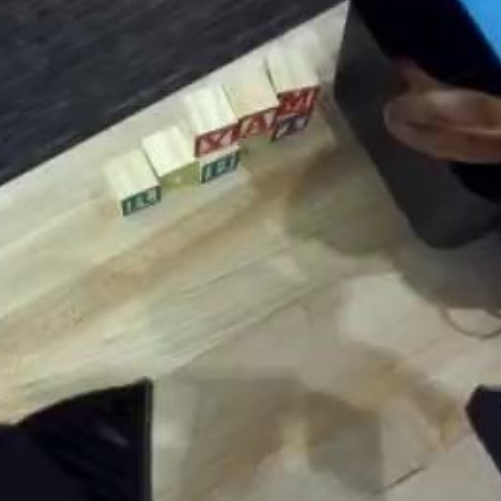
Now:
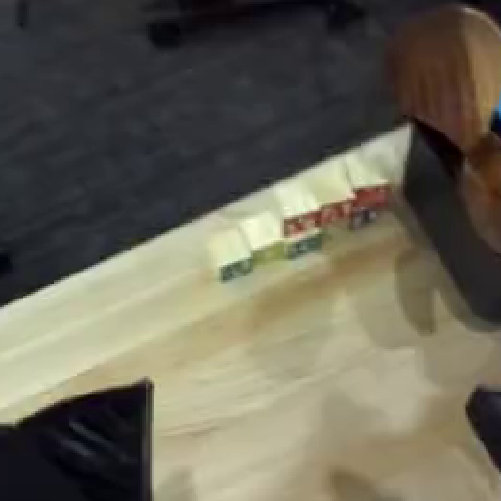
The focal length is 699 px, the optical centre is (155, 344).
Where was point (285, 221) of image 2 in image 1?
[196, 138]
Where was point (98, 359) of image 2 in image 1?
out of view
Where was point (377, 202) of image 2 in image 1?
[305, 108]
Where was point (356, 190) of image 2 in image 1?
[280, 96]
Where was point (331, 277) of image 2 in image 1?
[254, 201]
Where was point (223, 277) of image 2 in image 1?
[125, 210]
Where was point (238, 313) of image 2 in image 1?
[146, 254]
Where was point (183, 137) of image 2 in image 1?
[76, 21]
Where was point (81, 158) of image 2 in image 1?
out of view
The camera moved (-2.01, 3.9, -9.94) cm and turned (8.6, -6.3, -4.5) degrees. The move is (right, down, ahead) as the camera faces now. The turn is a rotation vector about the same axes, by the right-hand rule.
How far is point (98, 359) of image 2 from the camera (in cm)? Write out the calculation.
Match in image 1: out of view, so can't triangulate
Estimated depth ≈ 58.7 cm
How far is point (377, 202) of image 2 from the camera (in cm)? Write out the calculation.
Match in image 1: (305, 108)
Lens distortion: small
Corrected for the turn = (305, 108) rotated by (-8.6, 6.3, 4.5) degrees = (395, 230)
Shift in y = 230 - 202 = 28 px
Pixels from centre = 230 - 344 = -114 px
Depth = (focal length · move down - pixels from centre · move ahead) / shift = (699 · 3.9 - (-114) · (-9.94)) / 28 = (2726.1 - 1133.16) / 28 = 1592.94 / 28 = 56.9 cm
